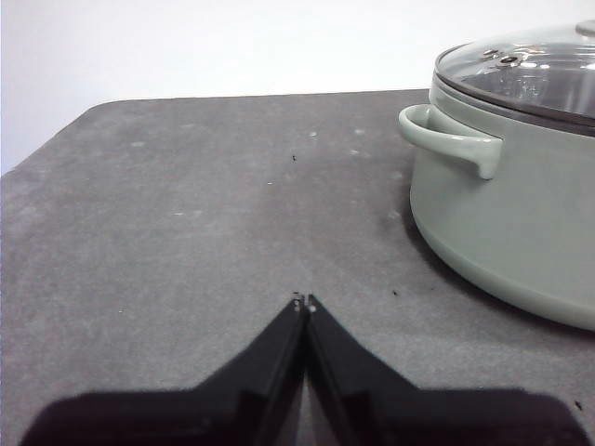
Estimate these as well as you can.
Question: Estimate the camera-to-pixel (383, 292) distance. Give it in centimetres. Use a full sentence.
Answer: The estimated depth of pixel (383, 292) from the camera is 31.2cm.

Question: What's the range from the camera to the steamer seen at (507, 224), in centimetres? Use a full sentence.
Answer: Along the camera's viewing axis, the steamer seen at (507, 224) is 24.8cm out.

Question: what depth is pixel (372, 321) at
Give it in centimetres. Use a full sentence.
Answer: Pixel (372, 321) lies at roughly 28.8cm from the camera.

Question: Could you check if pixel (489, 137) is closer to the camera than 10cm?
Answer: No.

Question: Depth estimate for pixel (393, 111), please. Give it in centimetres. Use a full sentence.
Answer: Along the camera's viewing axis, pixel (393, 111) is 65.4cm out.

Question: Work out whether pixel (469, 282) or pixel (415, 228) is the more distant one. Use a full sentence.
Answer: Between pixel (469, 282) and pixel (415, 228), the object deeper in the scene is pixel (415, 228).

